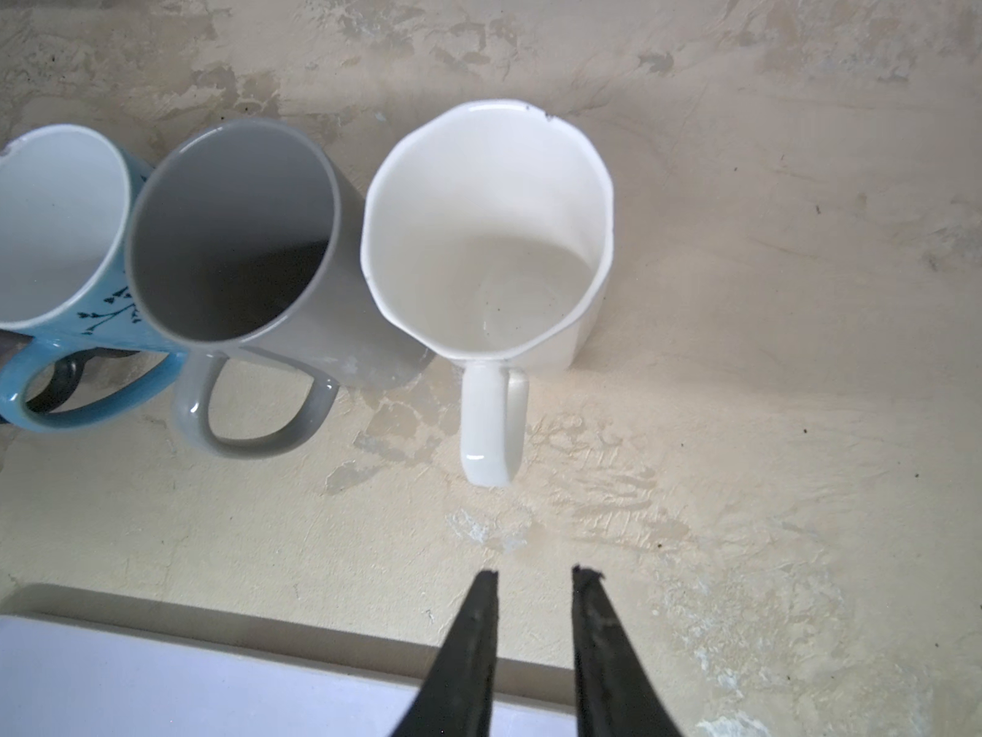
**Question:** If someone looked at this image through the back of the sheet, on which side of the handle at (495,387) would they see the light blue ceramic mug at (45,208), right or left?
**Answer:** right

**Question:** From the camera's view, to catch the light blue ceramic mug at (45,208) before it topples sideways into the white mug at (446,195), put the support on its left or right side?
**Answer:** right

